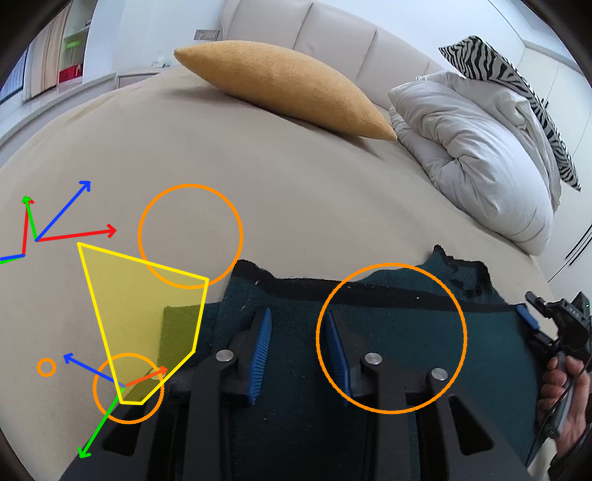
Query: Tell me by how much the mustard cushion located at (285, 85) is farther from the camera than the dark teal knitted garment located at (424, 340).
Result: With the dark teal knitted garment located at (424, 340) set to zero depth, the mustard cushion located at (285, 85) sits at 0.16 m.
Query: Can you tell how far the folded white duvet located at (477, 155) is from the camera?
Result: Judging by eye, the folded white duvet located at (477, 155) is 0.31 m from the camera.
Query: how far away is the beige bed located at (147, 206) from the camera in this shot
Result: The camera is separated from the beige bed located at (147, 206) by 0.13 m.
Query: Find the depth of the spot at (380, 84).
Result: In camera coordinates, the spot at (380, 84) has a depth of 1.08 m.
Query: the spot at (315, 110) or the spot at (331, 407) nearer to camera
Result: Comparing the spot at (315, 110) with the spot at (331, 407), the nearer to the camera is the spot at (331, 407).
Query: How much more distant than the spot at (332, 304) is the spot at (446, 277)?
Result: Seen from the camera, the spot at (446, 277) lies further off than the spot at (332, 304) by about 0.06 m.
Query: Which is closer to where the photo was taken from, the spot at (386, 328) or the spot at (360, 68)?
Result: Between the spot at (386, 328) and the spot at (360, 68), the one more in the foreground is the spot at (386, 328).
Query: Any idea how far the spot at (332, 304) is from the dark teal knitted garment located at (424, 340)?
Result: The segment joining the spot at (332, 304) and the dark teal knitted garment located at (424, 340) has a length of 0.08 m.
